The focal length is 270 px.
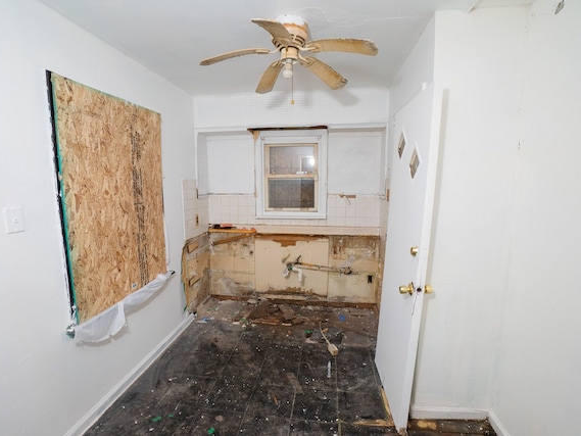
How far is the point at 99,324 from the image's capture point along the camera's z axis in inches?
66.0

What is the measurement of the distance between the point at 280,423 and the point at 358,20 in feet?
8.00

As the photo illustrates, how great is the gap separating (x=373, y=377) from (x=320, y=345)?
1.76 ft

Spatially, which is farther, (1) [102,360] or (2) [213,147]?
(2) [213,147]

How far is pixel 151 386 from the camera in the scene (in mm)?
1953

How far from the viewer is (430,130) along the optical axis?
4.31 ft

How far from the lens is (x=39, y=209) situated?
1.34 metres

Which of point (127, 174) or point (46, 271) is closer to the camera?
point (46, 271)

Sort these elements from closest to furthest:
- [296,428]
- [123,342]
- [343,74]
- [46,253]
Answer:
[46,253] < [296,428] < [123,342] < [343,74]

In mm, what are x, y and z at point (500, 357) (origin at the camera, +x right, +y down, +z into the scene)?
(1236, 822, 1586)

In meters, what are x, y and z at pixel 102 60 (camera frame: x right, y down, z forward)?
(-1.21, -1.01, 1.70)

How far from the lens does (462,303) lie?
158cm

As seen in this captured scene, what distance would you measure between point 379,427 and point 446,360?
0.57 m

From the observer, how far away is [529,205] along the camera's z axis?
1.37 metres

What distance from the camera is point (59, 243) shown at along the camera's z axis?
1.45 meters

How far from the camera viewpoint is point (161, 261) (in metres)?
2.31

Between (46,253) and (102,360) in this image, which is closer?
(46,253)

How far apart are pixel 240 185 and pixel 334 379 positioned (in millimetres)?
2317

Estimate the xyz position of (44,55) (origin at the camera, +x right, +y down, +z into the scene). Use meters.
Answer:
(-1.26, -0.83, 1.35)

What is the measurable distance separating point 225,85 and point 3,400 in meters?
2.58

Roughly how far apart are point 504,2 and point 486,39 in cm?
17

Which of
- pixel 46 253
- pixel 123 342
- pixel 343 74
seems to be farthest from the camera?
pixel 343 74

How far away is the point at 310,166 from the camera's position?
3258 millimetres
